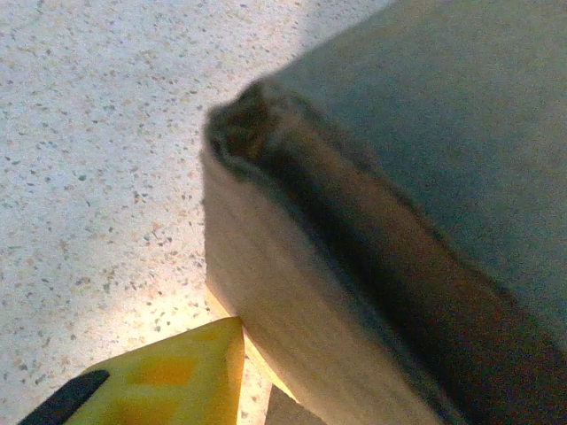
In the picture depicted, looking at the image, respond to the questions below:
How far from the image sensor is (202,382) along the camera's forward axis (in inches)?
2.40

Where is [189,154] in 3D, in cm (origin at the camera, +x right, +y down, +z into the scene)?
(-5.0, -3.1, 18.3)

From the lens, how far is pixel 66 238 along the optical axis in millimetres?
156

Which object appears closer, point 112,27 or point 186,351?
point 186,351

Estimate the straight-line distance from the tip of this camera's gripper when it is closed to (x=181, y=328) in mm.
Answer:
74

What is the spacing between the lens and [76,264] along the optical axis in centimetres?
15.2

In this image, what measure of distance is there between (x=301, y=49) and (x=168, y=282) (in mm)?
171

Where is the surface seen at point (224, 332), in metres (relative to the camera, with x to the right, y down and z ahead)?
(-0.014, 0.028, 0.080)

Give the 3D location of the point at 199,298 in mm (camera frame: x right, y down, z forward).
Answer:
(-38, 39, 155)

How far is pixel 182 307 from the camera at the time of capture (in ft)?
0.499

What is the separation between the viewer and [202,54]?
21.3 centimetres

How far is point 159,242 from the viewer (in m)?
0.162

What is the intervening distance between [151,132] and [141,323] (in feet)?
0.324

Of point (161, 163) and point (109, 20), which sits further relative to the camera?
point (109, 20)

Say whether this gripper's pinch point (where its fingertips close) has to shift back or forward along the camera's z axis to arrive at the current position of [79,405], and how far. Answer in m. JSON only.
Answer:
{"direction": "back", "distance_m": 0.038}

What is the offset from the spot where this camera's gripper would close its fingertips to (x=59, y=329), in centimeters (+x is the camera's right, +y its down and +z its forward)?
(-9.4, 1.4, 4.8)

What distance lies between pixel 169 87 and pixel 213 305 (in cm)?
12.7

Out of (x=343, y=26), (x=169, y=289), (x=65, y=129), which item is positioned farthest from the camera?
(x=343, y=26)

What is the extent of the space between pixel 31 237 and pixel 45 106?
0.242 feet

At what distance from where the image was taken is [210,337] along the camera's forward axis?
0.078 m

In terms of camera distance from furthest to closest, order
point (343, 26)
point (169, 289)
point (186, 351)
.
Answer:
1. point (343, 26)
2. point (169, 289)
3. point (186, 351)

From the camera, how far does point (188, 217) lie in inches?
6.65

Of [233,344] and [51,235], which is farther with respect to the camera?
[51,235]

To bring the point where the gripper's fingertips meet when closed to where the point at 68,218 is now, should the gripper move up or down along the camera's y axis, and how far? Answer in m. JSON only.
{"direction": "up", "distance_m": 0.031}

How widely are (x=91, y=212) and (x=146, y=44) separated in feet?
0.370

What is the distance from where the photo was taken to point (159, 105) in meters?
0.192
